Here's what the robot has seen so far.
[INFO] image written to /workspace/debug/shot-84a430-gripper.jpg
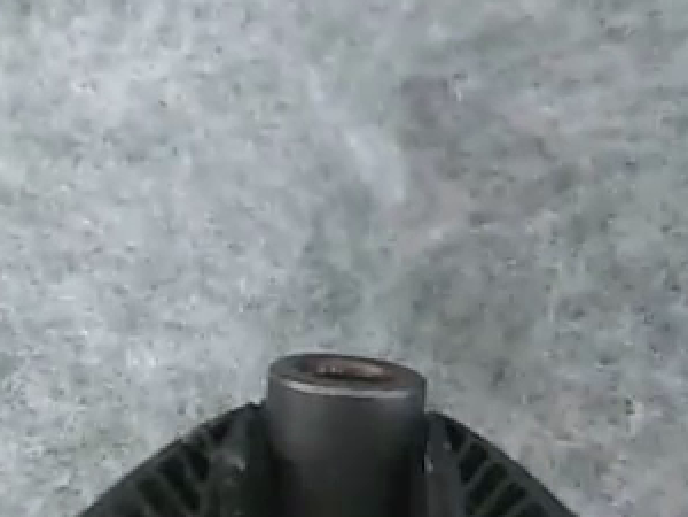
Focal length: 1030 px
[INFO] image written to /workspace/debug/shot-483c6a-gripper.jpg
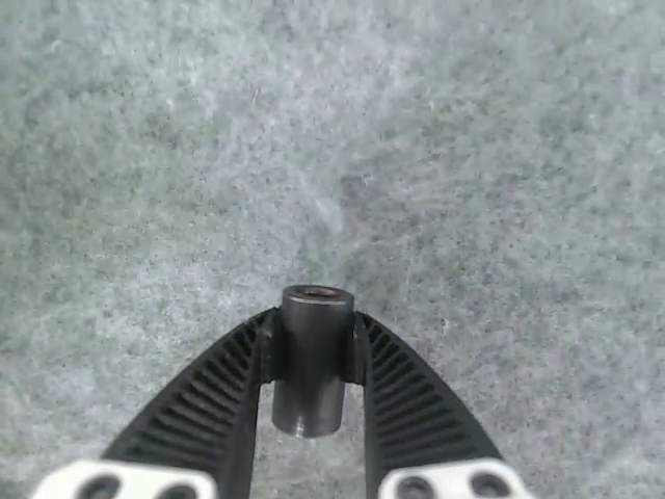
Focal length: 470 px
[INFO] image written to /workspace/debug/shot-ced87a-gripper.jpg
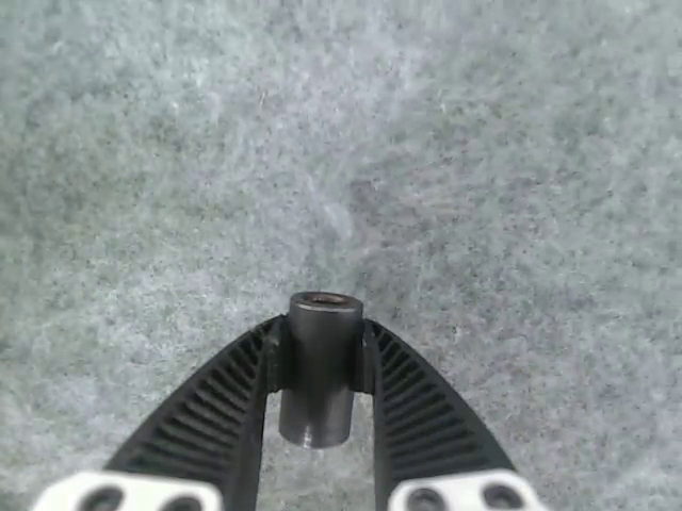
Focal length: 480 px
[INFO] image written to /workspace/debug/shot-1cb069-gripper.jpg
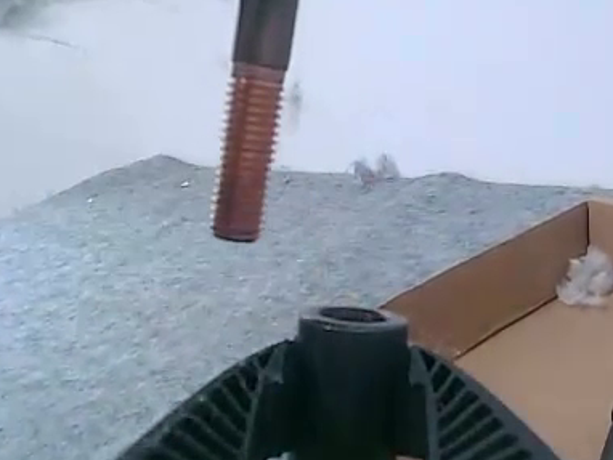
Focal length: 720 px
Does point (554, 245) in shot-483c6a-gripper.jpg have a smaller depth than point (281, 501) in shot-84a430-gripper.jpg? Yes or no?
no

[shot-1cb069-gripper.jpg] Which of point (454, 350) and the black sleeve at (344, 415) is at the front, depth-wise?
black sleeve at (344, 415)

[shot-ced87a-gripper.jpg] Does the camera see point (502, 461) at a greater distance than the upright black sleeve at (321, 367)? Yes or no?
no

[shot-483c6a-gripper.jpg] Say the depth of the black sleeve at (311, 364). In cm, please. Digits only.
11.9

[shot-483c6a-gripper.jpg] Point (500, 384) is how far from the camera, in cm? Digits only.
15.4

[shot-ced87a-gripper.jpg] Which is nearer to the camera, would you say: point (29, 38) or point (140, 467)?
point (140, 467)

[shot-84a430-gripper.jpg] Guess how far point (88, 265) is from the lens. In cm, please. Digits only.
15.1

